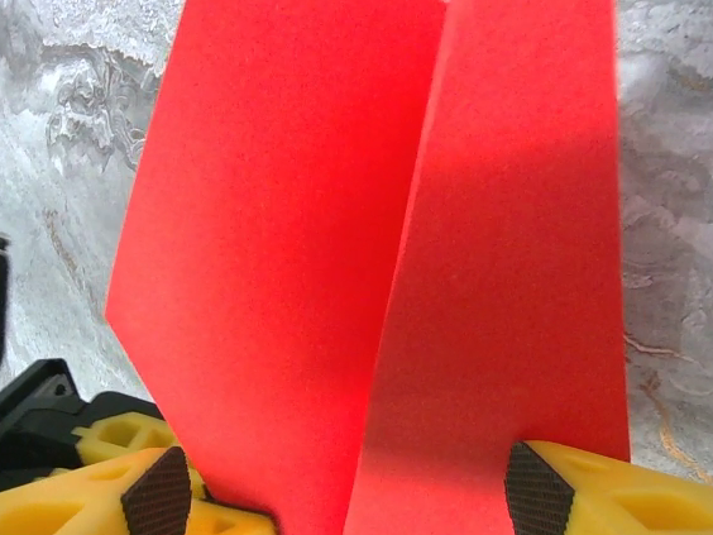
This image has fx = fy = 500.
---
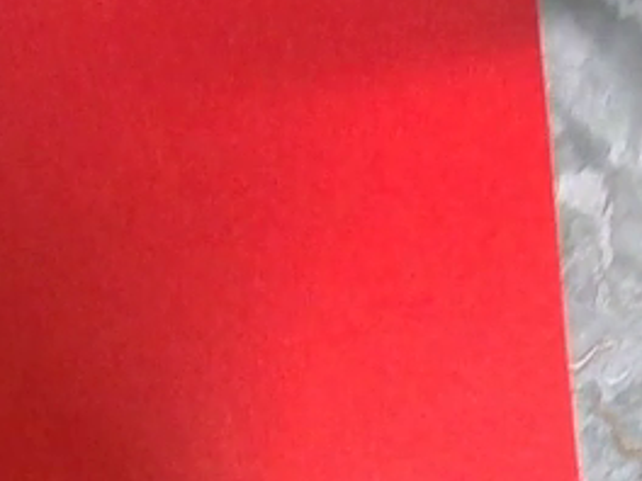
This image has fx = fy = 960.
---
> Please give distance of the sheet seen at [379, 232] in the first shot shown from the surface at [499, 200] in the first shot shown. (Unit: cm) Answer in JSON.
{"value_cm": 2.7}
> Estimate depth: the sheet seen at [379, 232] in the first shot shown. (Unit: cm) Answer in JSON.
{"value_cm": 10.4}
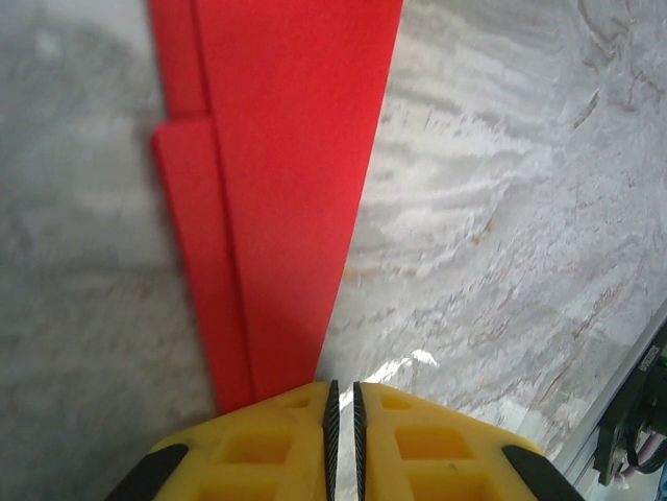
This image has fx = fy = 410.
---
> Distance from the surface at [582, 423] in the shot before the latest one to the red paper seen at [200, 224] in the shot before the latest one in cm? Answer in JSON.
{"value_cm": 8.0}
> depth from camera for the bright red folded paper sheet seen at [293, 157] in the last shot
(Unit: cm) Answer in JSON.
{"value_cm": 7.4}
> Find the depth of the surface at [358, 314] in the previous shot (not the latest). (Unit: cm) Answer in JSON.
{"value_cm": 12.1}
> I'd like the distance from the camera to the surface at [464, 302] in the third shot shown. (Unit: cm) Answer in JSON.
{"value_cm": 12.8}
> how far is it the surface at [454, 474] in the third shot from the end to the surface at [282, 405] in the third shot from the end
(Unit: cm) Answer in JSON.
{"value_cm": 4.3}
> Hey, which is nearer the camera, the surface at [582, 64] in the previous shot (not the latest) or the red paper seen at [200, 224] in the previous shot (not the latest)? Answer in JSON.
{"value": "red paper seen at [200, 224] in the previous shot (not the latest)"}
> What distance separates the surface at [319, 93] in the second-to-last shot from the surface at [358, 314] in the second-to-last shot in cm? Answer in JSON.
{"value_cm": 2.7}
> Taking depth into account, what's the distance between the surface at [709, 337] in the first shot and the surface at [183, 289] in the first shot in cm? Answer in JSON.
{"value_cm": 11.5}
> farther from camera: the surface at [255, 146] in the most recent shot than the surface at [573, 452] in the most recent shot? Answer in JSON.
{"value": false}
